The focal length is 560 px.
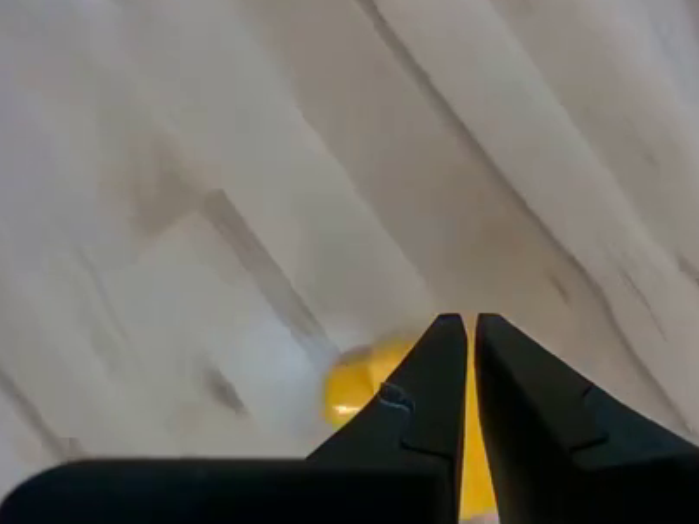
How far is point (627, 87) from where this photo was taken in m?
0.215

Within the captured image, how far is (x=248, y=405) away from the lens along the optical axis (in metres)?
0.240

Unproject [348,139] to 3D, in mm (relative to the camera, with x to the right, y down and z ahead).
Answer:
(0, -50, 230)

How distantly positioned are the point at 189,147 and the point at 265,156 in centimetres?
3.1

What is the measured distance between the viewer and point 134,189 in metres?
0.242

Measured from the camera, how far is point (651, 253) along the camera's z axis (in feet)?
0.713

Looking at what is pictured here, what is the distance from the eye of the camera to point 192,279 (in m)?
0.241

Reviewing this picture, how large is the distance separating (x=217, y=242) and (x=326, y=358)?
65 mm

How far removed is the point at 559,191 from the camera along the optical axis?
0.724 feet

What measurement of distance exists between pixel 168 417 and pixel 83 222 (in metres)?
0.087

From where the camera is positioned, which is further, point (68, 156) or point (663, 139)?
point (68, 156)

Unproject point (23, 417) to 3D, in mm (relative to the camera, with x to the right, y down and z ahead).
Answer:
(-132, 64, 252)

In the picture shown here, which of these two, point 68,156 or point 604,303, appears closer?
point 604,303

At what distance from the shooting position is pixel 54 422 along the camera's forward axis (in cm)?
25.0

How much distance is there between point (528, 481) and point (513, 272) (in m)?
0.161

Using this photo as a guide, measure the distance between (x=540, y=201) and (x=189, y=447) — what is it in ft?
0.577

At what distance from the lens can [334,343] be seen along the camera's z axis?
0.770 feet

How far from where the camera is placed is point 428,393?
0.236ft

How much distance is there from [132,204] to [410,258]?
0.378 feet

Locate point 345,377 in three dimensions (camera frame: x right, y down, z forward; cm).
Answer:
(-0.1, 4.7, 23.2)
